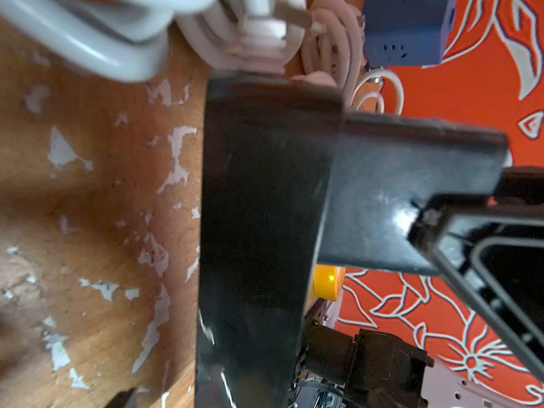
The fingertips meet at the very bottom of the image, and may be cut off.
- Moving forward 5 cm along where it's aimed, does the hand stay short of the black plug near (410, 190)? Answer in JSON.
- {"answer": false}
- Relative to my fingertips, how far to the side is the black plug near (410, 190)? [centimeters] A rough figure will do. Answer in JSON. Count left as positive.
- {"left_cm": -5}
